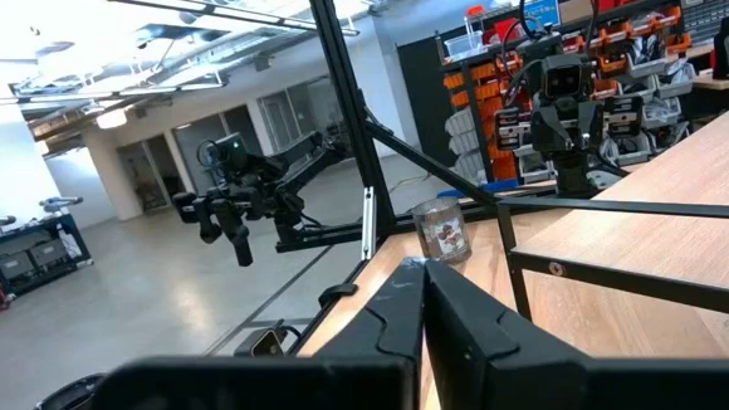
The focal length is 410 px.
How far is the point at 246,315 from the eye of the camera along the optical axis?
278.4cm

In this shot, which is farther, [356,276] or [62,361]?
[62,361]

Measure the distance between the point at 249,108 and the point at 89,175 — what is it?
2.404 metres

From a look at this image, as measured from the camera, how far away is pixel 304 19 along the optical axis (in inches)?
202.07

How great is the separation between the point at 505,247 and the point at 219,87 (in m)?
5.818

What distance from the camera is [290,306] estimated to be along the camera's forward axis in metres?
2.754

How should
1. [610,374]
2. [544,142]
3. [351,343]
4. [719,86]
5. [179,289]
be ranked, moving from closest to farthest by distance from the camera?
[610,374], [351,343], [544,142], [719,86], [179,289]

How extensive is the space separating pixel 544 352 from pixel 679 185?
296mm

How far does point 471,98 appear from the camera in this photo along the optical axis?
2.706 m

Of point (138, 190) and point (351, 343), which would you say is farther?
point (138, 190)

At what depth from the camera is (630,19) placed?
2.035 metres

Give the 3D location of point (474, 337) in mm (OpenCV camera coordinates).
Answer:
(17, 20, 62)

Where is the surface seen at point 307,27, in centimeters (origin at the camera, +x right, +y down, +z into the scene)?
(-71.9, -224.5, 515.4)

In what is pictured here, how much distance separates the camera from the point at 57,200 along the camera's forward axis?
5.368m

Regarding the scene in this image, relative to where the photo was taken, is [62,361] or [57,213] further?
[57,213]

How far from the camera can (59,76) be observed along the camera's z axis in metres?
4.895

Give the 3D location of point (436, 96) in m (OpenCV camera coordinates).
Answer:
(0.805, -1.206, 4.495)

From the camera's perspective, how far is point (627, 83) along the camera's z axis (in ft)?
6.895

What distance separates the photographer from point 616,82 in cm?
210.7

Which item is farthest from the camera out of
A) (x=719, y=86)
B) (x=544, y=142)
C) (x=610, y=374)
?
(x=719, y=86)

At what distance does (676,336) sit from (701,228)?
179 millimetres

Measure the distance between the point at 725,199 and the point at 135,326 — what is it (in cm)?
369.9

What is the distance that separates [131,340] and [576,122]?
3322 mm
